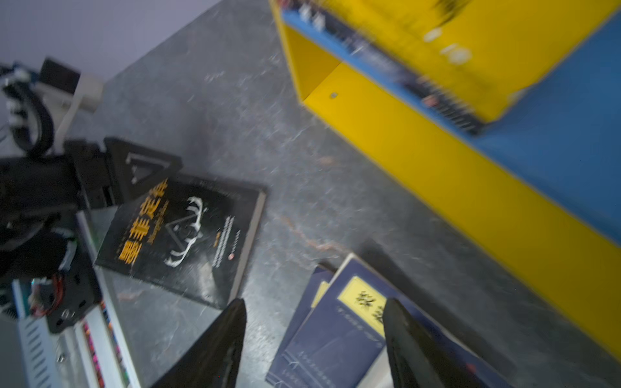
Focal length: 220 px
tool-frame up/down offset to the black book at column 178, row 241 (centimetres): down by 10.9
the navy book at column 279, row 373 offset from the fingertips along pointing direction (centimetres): 6.5
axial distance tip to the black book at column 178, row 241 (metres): 0.175
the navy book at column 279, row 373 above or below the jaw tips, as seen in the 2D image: below
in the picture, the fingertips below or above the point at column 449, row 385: above
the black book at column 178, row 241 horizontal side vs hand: left
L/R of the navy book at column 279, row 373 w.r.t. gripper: left
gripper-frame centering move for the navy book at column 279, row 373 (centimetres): left by 3.6, then down by 19.0
